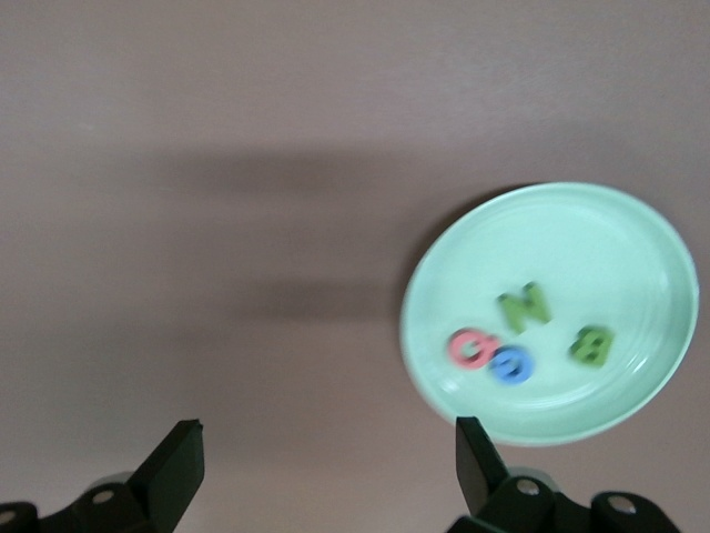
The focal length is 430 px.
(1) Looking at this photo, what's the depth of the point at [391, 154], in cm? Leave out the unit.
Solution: 29.5
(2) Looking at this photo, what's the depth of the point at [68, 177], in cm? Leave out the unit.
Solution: 31.4
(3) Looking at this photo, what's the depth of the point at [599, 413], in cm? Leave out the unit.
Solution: 32.3
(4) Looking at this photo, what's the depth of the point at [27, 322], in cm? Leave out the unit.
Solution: 35.5
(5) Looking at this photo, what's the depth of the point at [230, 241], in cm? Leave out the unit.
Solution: 32.2
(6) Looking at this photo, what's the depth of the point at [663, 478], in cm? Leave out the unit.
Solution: 36.1
